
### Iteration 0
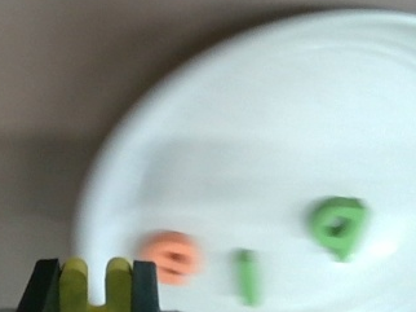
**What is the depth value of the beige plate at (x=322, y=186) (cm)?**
23.6

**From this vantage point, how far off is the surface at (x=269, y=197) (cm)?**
23.5

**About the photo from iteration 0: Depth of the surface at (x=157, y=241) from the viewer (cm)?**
23.2


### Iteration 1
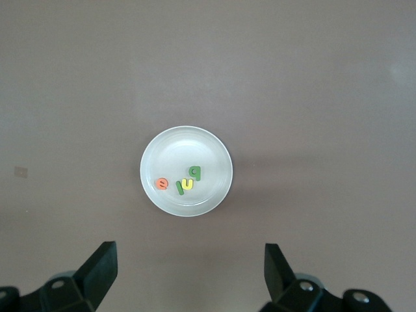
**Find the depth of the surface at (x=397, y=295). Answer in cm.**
58.8

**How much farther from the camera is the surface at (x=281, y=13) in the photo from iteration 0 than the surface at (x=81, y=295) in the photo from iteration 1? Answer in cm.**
8.9

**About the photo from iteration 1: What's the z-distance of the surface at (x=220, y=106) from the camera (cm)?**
54.0

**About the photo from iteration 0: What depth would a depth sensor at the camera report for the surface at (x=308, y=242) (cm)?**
25.2

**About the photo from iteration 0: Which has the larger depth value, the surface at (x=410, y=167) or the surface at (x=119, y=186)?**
surface at (x=410, y=167)

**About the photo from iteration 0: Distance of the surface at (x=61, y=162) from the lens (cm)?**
21.0

